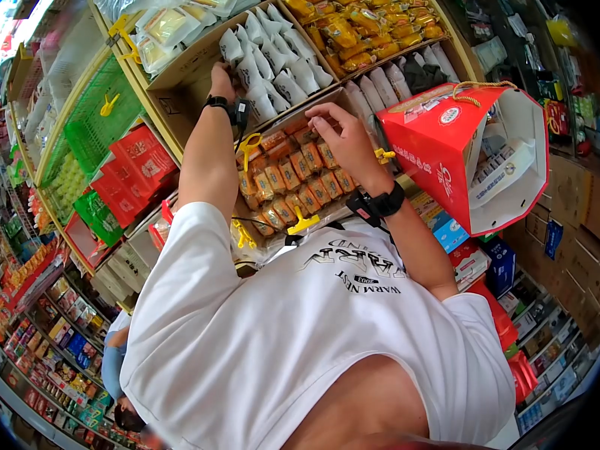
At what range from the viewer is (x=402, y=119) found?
0.405m

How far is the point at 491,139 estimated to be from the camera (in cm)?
29.5

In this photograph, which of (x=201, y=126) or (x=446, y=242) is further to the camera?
(x=446, y=242)

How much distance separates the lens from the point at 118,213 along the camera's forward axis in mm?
532

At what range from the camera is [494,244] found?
111.2cm

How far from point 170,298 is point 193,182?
155 mm

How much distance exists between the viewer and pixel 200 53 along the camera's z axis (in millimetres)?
422

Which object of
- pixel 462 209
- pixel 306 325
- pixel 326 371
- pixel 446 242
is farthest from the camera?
pixel 446 242

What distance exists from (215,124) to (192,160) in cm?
9.5

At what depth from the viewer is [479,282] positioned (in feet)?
3.843

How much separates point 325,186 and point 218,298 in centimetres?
46.5

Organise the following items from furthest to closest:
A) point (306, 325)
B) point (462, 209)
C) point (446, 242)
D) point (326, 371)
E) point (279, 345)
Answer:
point (446, 242) > point (462, 209) > point (306, 325) > point (279, 345) > point (326, 371)

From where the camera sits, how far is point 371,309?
0.782 ft

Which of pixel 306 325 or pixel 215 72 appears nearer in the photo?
pixel 306 325

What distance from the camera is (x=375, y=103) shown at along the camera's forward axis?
536 mm

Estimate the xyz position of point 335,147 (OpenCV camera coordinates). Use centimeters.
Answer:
(5.5, -11.6, 33.0)

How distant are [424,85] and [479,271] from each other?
120.2cm

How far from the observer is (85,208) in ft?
1.642

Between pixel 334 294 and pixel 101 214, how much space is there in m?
0.766

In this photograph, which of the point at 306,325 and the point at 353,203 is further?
the point at 353,203

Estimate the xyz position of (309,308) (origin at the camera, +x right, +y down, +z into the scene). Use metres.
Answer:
(0.010, 0.087, 0.232)

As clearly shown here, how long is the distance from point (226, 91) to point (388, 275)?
478 millimetres

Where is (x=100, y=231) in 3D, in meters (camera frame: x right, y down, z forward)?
(-0.632, 0.031, 0.530)
